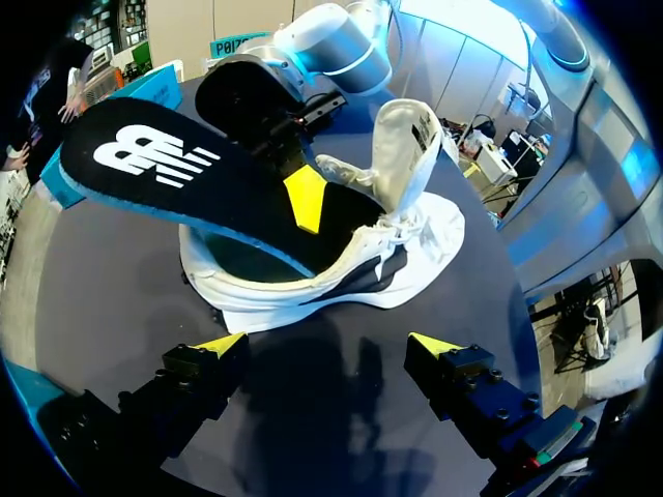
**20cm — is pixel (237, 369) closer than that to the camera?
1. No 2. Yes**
2

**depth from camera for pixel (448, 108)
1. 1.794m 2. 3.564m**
1

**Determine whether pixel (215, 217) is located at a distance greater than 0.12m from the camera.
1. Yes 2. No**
2

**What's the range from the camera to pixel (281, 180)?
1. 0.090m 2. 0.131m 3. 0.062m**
2

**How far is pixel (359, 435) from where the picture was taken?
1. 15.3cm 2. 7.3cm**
1

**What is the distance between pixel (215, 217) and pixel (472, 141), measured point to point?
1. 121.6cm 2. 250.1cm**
2

